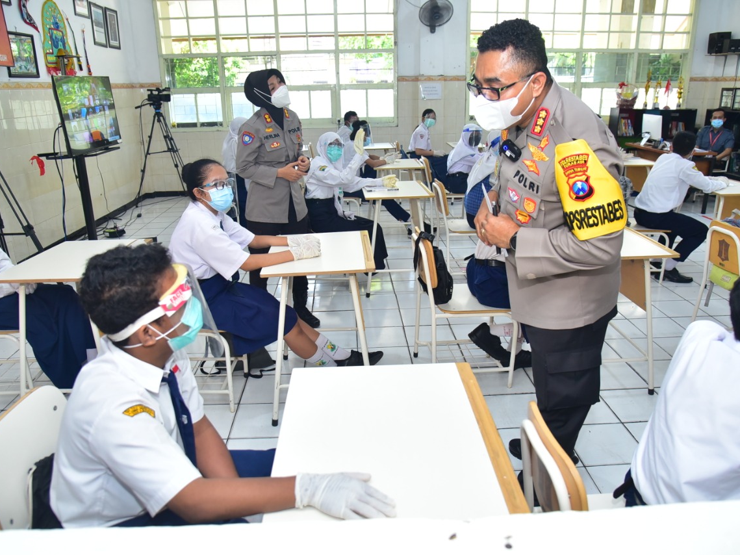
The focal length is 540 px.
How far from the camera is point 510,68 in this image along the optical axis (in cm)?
146

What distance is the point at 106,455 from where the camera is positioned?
41.3 inches

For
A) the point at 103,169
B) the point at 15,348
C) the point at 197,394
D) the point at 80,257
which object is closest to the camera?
the point at 197,394

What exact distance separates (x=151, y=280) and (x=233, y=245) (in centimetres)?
130

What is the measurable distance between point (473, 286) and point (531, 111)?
48.3 inches

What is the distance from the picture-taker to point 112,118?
5807mm

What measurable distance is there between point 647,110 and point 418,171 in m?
3.52

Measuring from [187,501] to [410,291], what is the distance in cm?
315

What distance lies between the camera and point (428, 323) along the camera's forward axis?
139 inches

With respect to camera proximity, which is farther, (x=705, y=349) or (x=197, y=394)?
(x=197, y=394)

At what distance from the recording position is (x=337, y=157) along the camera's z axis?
167 inches

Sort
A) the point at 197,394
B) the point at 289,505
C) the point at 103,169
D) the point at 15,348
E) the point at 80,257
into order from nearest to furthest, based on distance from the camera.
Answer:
the point at 289,505
the point at 197,394
the point at 80,257
the point at 15,348
the point at 103,169

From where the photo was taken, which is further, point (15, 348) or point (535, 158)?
point (15, 348)

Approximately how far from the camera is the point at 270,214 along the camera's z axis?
341 centimetres

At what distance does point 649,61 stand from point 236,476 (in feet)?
29.8

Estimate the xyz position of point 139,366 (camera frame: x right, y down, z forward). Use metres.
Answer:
(-0.51, 0.20, 1.19)

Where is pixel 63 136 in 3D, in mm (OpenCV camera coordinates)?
(-3190, -1470, 5592)

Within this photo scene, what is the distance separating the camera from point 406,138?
8.28 meters

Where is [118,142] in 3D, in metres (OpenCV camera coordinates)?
(-3.08, -1.65, 6.58)

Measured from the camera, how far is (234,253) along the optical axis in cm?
244

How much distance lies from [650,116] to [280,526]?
24.0 ft

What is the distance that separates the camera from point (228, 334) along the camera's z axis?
2557 mm

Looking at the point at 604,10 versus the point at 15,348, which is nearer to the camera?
the point at 15,348
